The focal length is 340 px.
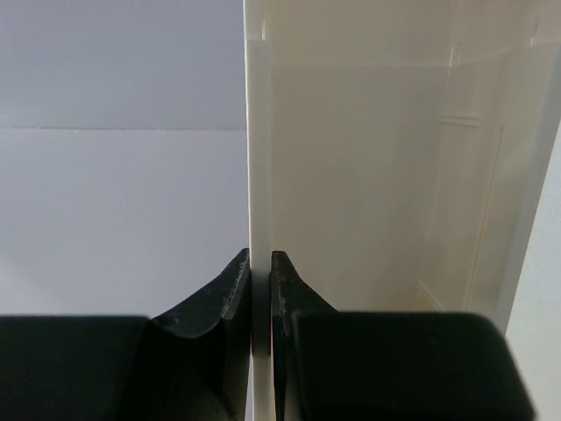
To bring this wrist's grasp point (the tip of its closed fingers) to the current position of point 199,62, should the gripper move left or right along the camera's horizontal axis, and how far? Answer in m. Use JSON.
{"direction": "left", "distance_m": 0.119}

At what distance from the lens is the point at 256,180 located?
11.4 centimetres

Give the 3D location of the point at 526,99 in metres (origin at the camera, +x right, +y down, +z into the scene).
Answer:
(0.119, -0.056, 0.162)

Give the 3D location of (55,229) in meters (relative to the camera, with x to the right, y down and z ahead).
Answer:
(-0.390, 0.023, 0.597)

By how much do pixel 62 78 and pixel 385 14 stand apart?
0.54 m

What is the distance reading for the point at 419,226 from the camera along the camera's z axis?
19.5 cm

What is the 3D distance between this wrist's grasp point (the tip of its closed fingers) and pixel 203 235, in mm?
504

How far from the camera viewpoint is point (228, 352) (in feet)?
0.24

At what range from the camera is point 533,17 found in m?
0.16

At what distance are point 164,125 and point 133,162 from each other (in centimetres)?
8.6

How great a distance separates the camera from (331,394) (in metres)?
0.03

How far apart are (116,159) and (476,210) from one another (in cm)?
56.8

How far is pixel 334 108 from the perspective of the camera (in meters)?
0.17

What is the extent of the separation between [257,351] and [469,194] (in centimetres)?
14.1

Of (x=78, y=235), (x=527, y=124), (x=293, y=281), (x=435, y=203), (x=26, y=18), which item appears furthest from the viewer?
(x=78, y=235)

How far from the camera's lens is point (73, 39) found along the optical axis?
19.98 inches

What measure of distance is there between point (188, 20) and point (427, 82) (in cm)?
43.7

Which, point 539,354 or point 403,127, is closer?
point 403,127

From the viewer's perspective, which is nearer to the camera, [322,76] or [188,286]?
[322,76]

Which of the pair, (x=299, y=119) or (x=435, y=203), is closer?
(x=299, y=119)

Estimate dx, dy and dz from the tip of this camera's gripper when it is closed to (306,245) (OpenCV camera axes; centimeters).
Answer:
(2.2, -0.1, 4.2)

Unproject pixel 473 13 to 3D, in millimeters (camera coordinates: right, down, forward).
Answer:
(96, -99, 165)

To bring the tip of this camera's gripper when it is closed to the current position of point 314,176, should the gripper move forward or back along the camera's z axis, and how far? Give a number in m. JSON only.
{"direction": "forward", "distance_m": 0.031}

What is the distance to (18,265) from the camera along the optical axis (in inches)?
23.64

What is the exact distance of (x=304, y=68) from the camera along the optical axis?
164mm

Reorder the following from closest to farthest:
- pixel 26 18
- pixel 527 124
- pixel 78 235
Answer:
pixel 527 124 → pixel 26 18 → pixel 78 235

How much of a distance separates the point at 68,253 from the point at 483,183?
0.65 meters
